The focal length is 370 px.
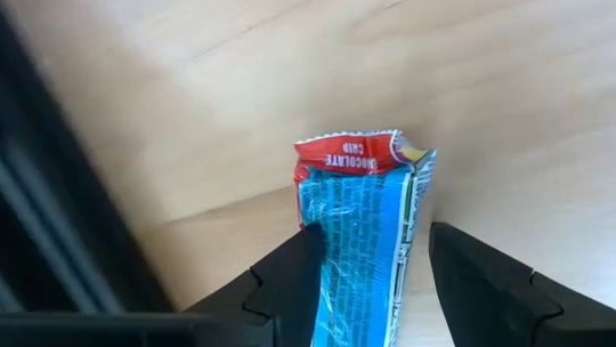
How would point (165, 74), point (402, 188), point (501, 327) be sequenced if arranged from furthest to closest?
point (165, 74)
point (402, 188)
point (501, 327)

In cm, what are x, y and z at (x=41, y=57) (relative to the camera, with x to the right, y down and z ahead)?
(-8.3, -3.6, 12.0)

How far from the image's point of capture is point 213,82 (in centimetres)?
10.8

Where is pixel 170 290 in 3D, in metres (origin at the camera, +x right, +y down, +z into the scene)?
(-0.052, 0.044, 0.142)

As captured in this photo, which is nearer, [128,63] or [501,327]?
[501,327]

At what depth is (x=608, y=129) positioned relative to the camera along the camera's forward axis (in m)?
0.086

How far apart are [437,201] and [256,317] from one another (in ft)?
0.216

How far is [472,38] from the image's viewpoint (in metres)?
0.087

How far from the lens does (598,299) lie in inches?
4.01

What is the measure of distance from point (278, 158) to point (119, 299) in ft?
0.248

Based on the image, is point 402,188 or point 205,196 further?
point 205,196

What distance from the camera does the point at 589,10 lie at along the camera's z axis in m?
0.079

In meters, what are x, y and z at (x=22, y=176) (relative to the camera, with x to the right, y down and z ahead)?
(-0.090, 0.001, 0.121)

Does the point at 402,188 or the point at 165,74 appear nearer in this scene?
the point at 402,188

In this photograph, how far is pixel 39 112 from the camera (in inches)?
4.85

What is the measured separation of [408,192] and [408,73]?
0.031 meters

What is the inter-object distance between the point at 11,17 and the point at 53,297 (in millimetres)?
92

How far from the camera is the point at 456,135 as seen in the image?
0.316ft

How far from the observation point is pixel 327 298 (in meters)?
0.106

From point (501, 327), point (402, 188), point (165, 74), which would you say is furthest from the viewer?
point (165, 74)

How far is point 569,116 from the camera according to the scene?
8.8 centimetres

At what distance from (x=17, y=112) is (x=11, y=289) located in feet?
0.202

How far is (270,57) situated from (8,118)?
3.35 inches
